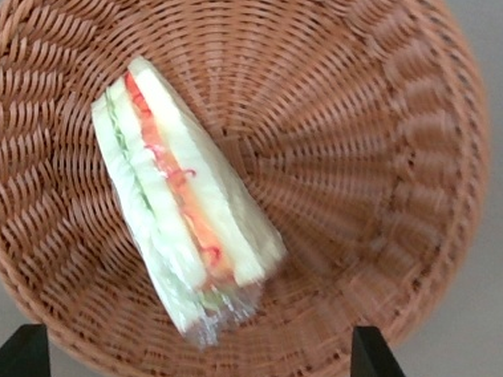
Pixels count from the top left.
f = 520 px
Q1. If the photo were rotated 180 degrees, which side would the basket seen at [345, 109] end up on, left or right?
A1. left

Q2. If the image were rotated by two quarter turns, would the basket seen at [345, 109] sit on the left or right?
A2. left

